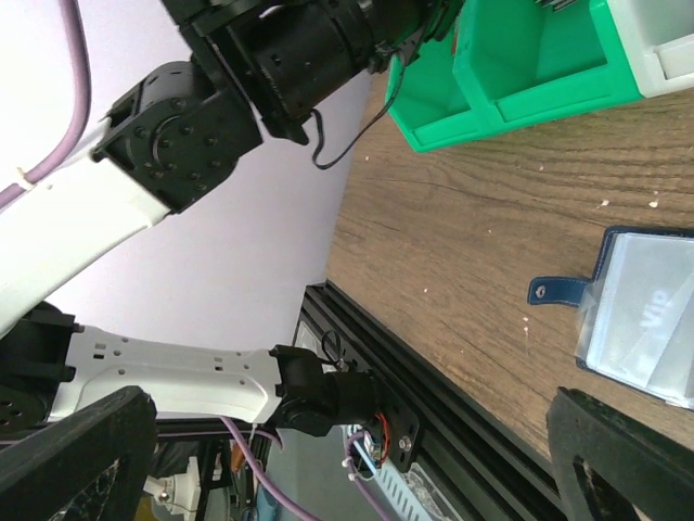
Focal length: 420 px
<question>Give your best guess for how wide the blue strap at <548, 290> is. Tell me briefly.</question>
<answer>I'd put it at 2.0 cm.</answer>
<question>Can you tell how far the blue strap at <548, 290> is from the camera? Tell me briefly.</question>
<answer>The depth is 31.2 cm.</answer>
